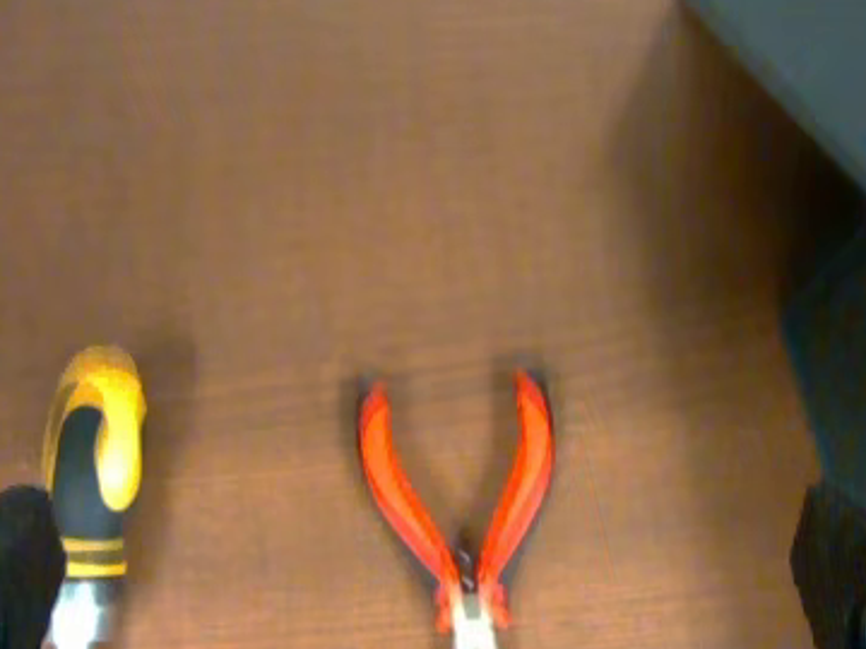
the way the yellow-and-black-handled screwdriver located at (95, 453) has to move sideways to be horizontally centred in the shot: right.
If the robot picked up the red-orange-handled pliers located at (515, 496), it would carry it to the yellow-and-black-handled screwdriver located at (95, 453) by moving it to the left in the frame.
